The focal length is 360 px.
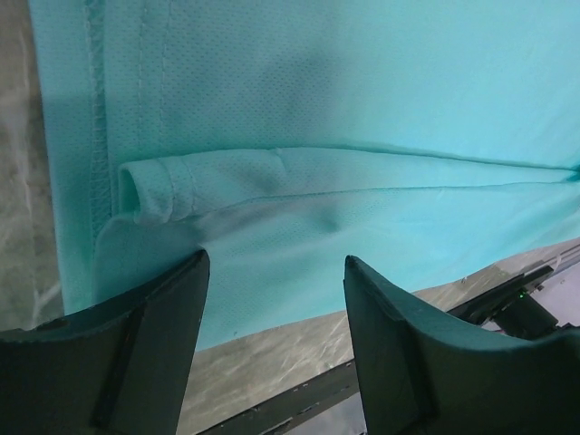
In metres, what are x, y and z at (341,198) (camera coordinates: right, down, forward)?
(0.024, -0.010, 0.162)

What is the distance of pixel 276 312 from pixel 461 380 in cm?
15.2

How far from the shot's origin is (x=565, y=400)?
0.035m

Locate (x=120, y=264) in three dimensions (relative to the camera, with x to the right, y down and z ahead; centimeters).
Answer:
(-5.9, 1.6, 12.4)

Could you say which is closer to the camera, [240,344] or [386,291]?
[386,291]

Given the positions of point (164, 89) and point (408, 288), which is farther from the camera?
point (408, 288)

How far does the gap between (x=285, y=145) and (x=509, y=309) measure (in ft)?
1.645

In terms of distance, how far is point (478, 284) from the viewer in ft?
1.342

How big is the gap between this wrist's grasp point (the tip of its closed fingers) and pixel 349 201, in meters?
0.046

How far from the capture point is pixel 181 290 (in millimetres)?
116

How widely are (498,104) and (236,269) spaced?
0.159 m

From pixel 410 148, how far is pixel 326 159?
0.052 meters

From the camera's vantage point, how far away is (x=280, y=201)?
14.5cm

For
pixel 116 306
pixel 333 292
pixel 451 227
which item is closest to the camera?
pixel 116 306

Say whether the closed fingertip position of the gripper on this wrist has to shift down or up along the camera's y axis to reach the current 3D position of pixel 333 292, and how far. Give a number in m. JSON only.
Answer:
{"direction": "down", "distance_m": 0.027}

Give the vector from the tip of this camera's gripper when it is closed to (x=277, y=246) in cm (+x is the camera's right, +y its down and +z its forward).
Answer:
(0.1, -0.6, 1.2)

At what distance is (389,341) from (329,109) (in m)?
0.085

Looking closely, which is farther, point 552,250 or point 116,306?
point 552,250

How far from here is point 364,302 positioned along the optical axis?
11.0 centimetres

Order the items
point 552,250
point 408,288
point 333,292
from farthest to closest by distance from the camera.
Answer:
point 552,250 > point 408,288 > point 333,292

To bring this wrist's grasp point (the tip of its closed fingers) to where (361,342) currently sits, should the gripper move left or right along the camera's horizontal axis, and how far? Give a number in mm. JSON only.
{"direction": "right", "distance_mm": 29}

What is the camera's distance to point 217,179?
120 mm

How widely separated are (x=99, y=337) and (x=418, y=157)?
159 millimetres

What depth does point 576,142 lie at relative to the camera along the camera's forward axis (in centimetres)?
26.1

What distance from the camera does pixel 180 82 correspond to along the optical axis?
0.100 meters

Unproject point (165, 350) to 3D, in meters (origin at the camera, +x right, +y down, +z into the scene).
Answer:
(-0.036, 0.038, 0.102)

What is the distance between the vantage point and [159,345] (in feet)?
0.316
